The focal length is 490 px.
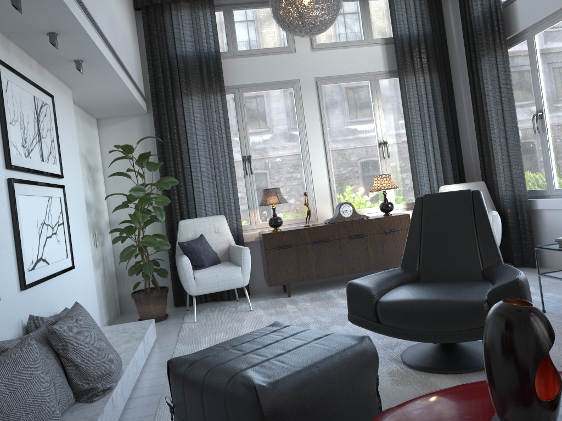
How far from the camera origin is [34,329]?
2.22m

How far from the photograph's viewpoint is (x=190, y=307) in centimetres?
454

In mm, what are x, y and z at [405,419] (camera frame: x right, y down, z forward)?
(323, 594, 1262)

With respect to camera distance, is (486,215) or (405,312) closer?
(405,312)

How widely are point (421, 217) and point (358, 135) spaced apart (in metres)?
2.32

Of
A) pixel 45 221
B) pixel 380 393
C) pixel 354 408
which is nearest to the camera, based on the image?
pixel 354 408

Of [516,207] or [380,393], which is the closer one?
[380,393]

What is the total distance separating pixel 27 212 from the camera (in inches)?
94.1

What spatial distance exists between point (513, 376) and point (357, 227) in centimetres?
347

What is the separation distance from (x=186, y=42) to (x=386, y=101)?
211 centimetres

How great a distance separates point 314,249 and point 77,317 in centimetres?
248

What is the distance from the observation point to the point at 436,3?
5094 millimetres

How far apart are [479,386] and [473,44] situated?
4172 millimetres

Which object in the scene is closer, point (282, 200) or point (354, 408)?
point (354, 408)

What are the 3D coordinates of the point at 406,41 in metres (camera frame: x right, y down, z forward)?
(1.28, -1.53, 4.96)

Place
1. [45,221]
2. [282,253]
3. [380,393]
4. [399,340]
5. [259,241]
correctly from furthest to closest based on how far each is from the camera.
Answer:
[259,241] > [282,253] > [399,340] > [45,221] > [380,393]

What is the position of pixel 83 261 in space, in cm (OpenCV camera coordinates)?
(-134, 48, 330)

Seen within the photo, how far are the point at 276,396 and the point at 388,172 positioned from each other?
12.7ft

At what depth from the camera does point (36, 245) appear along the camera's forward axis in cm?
245

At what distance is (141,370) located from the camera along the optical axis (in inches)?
113

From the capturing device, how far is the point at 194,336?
136 inches

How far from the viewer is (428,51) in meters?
5.02

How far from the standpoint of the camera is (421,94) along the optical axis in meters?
4.98
